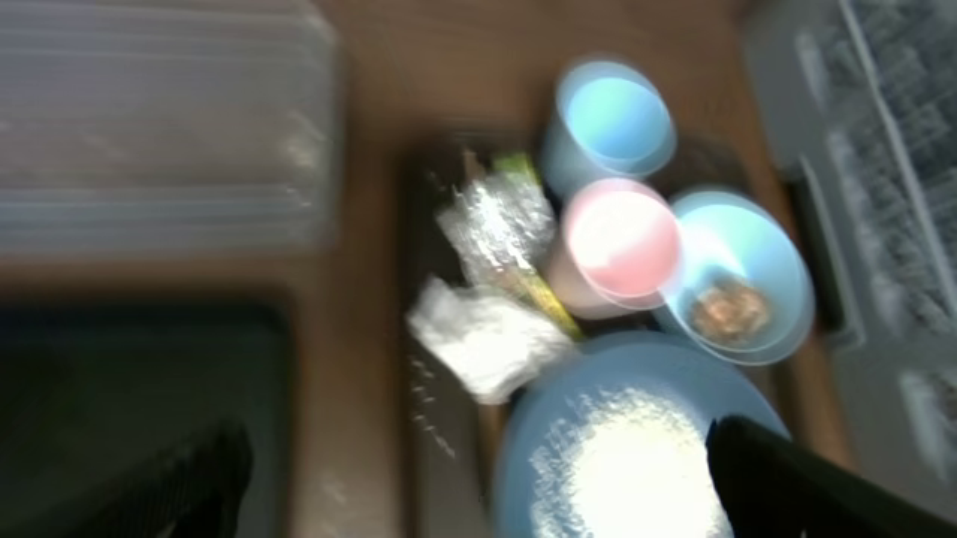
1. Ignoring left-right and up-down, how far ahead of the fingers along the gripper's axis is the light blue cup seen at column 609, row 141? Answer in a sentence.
The forward offset of the light blue cup seen at column 609, row 141 from the gripper's fingertips along the gripper's pointing direction is 301 millimetres.
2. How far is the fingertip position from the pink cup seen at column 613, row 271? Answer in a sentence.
The gap between the jaw tips and the pink cup seen at column 613, row 271 is about 219 millimetres.
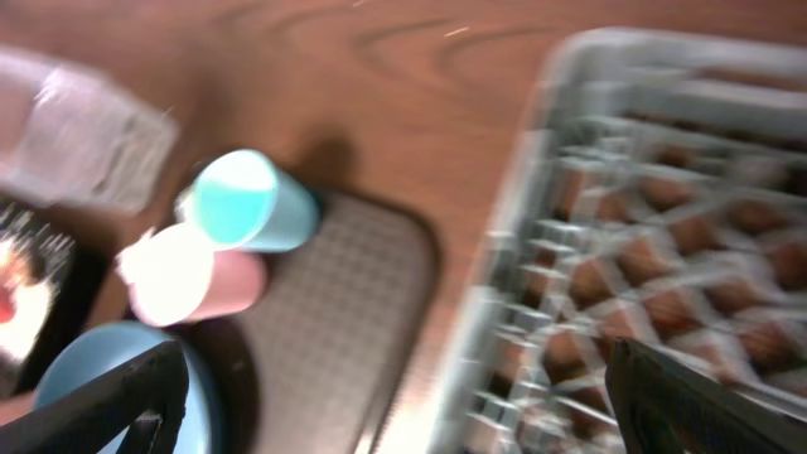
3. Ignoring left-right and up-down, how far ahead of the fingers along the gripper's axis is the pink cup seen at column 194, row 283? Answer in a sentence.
The forward offset of the pink cup seen at column 194, row 283 from the gripper's fingertips along the gripper's pointing direction is 195 millimetres.
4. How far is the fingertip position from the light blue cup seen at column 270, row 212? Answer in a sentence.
The gap between the jaw tips and the light blue cup seen at column 270, row 212 is about 237 millimetres.
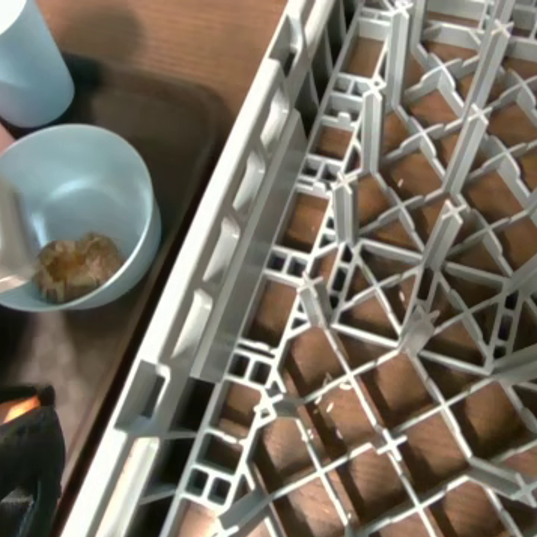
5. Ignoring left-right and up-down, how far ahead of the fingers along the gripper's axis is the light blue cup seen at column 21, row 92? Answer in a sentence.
The forward offset of the light blue cup seen at column 21, row 92 from the gripper's fingertips along the gripper's pointing direction is 267 millimetres.
